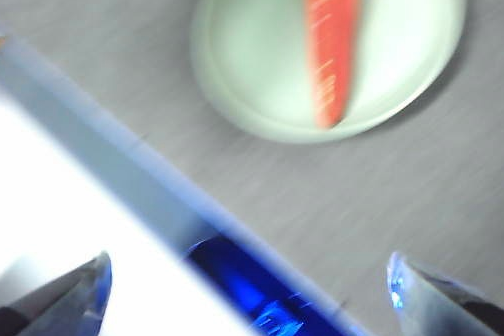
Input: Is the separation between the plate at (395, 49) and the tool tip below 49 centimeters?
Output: yes
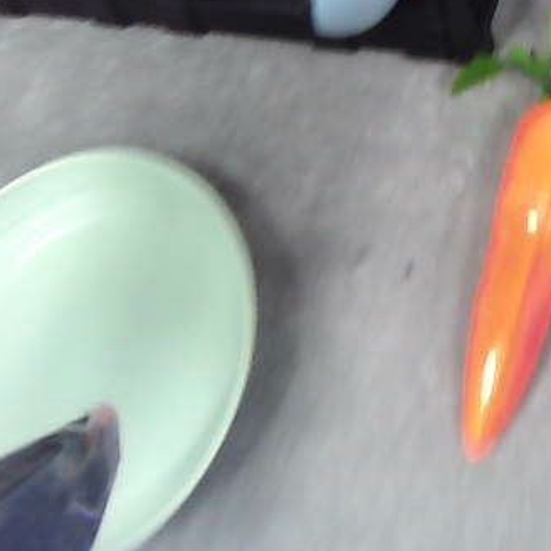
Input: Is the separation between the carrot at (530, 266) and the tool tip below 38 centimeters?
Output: yes
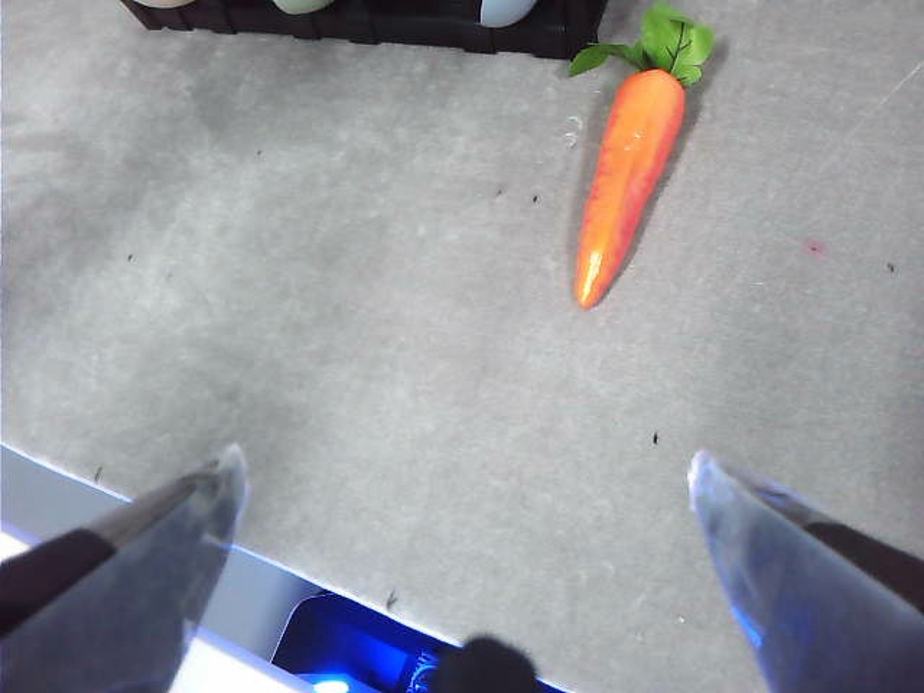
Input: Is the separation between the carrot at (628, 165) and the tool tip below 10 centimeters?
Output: no
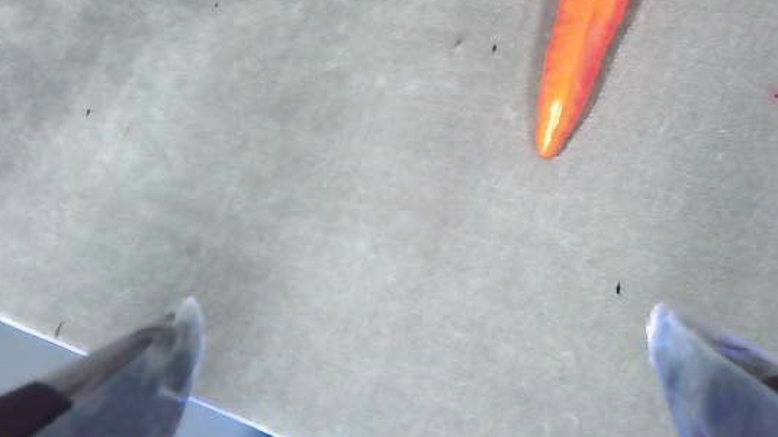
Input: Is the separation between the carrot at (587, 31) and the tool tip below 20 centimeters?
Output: no
